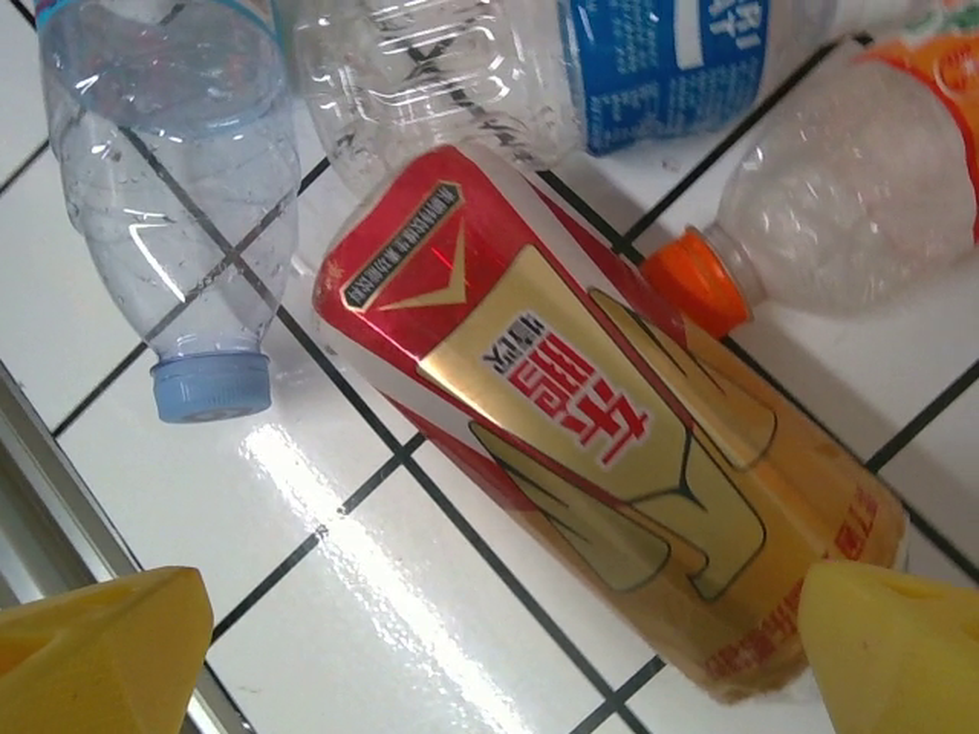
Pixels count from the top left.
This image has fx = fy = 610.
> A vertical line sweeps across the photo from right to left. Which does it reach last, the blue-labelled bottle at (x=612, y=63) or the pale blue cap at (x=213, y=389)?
The pale blue cap.
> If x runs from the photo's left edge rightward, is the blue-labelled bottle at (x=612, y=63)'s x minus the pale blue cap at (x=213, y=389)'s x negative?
No.
